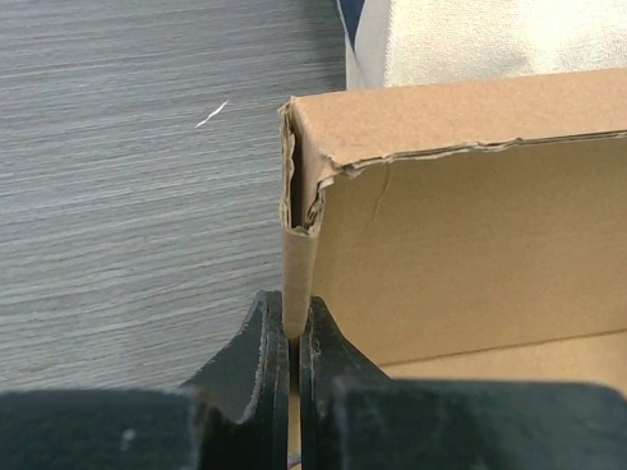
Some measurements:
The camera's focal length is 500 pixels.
further back: the spot at (238, 401) or the spot at (65, 286): spot at (65, 286)
range to the spot at (14, 28) (centimeters): 29.6
range the spot at (65, 286) to the spot at (488, 325) (centimeters): 17.7
the spot at (594, 72) vs the spot at (377, 299) closest: spot at (594, 72)
